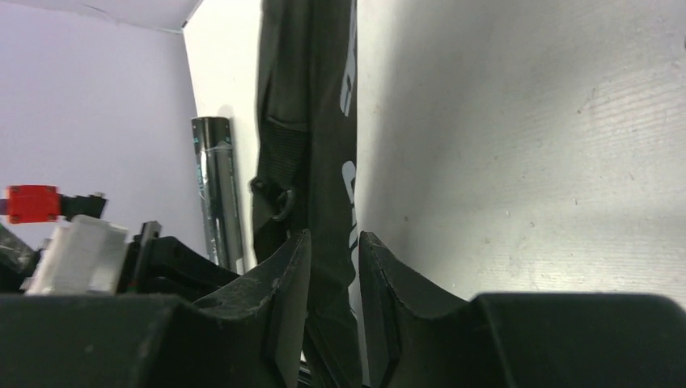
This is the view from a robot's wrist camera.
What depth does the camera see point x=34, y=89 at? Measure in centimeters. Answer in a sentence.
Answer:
Point x=34, y=89 lies at roughly 61.2 cm from the camera.
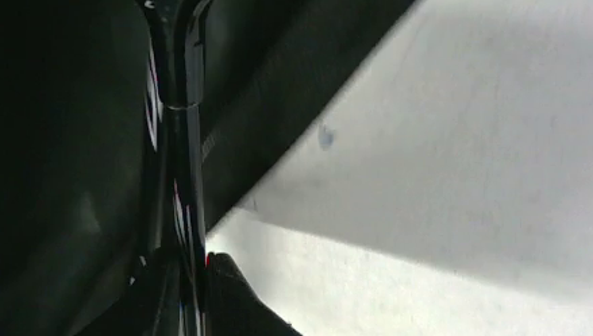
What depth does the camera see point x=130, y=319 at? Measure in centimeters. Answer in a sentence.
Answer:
Point x=130, y=319 lies at roughly 9.2 cm from the camera.
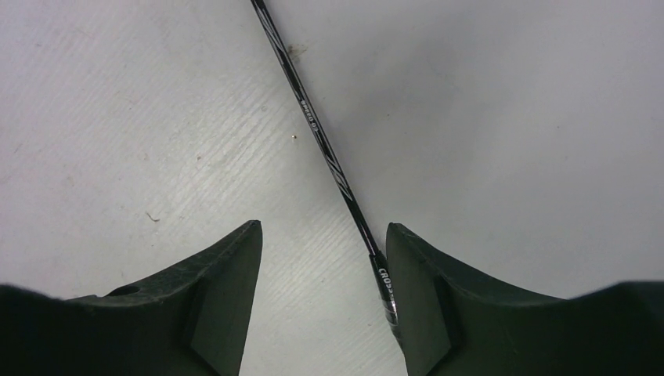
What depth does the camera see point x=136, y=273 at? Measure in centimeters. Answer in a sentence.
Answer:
Point x=136, y=273 lies at roughly 23.9 cm from the camera.
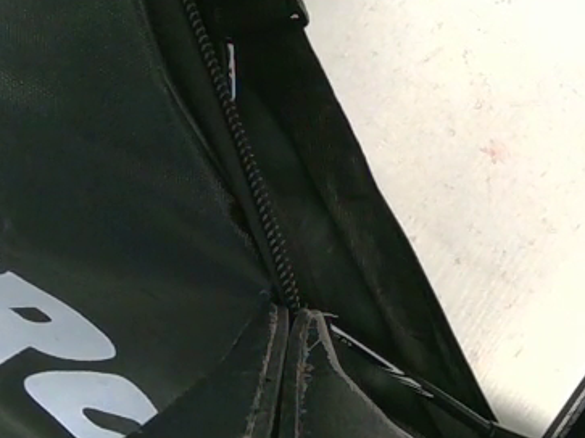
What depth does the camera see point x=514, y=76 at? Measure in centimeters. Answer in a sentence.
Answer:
Point x=514, y=76 lies at roughly 31.5 cm from the camera.
